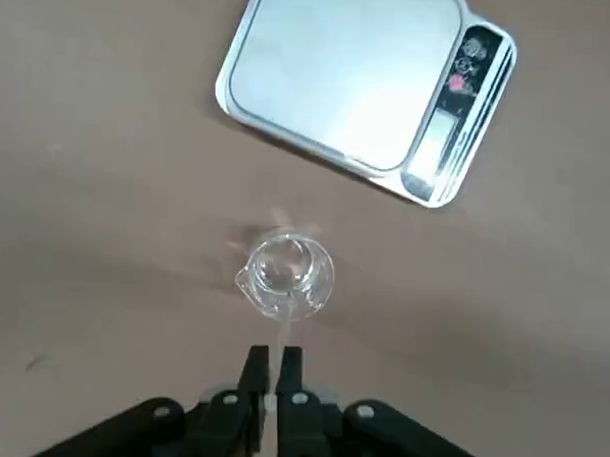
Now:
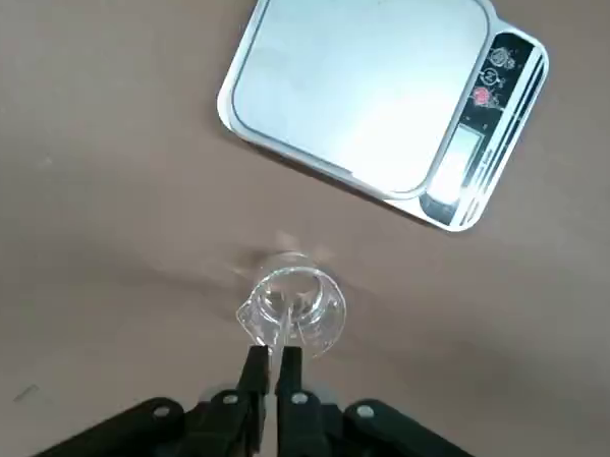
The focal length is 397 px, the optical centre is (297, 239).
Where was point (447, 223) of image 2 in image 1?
[426, 199]
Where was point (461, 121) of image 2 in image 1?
[438, 105]
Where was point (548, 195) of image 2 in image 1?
[517, 175]
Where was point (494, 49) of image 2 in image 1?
[467, 40]
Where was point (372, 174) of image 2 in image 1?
[357, 154]
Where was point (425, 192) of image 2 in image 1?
[405, 171]
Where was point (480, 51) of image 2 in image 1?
[454, 42]
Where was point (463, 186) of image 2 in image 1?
[441, 166]
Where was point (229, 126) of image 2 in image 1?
[226, 110]
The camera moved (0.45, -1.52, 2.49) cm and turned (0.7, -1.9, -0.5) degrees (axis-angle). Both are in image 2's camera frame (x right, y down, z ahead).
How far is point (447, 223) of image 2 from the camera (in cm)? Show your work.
Match in image 1: (426, 199)
Lens distortion: small
Without the rotation = (426, 199) rotated by (-0.7, 1.9, 0.5) degrees = (441, 205)
Parallax in y = 205 - 223 = -18 px
Pixels from centre = 205 - 239 = -34 px
Depth = (focal length × move down - pixels from centre × move ahead) / parallax = (397 × (-1.52) - (-34) × 2.49) / (-18) = (-603.44 - (-84.66)) / (-18) = -518.78 / (-18) = 28.8 cm
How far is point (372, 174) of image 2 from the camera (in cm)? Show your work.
Match in image 1: (357, 154)
Lens distortion: small
Without the rotation = (357, 154) rotated by (-0.7, 1.9, 0.5) degrees = (371, 159)
Parallax in y = 159 - 174 = -15 px
Pixels from centre = 159 - 239 = -80 px
Depth = (focal length × move down - pixels from centre × move ahead) / parallax = (397 × (-1.52) - (-80) × 2.49) / (-15) = (-603.44 - (-199.2)) / (-15) = -404.24 / (-15) = 26.9 cm
